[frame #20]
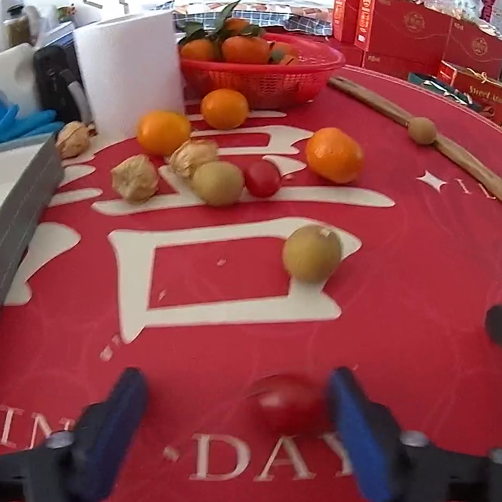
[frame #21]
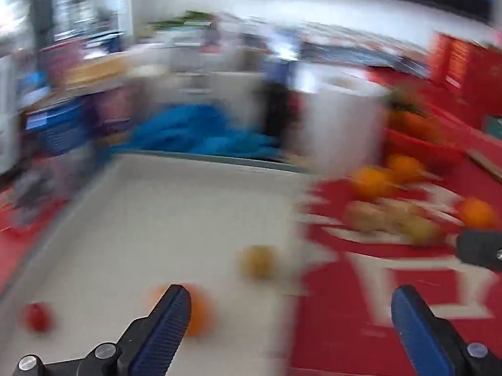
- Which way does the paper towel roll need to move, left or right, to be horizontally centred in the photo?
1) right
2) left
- 2) left
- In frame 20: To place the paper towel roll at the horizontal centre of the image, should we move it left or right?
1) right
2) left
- 1) right
